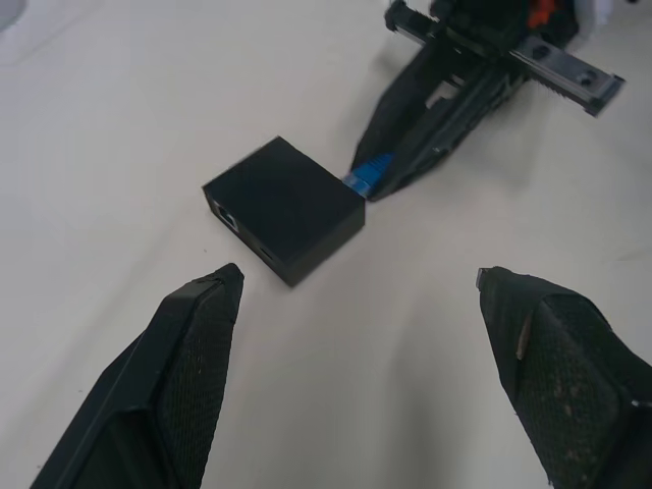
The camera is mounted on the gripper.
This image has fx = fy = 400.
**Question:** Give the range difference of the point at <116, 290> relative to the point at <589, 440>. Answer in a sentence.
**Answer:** Relative to the point at <589, 440>, the point at <116, 290> is further back by 0.117 meters.

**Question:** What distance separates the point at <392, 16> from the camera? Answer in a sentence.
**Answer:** Seen from the camera, the point at <392, 16> lies at a depth of 0.204 meters.

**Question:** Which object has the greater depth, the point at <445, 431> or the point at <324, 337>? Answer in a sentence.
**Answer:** Checking the point at <445, 431> against the point at <324, 337>, the farther from the camera turns out to be the point at <324, 337>.

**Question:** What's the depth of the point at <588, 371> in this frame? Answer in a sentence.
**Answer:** In this image, the depth of the point at <588, 371> is roughly 0.061 meters.

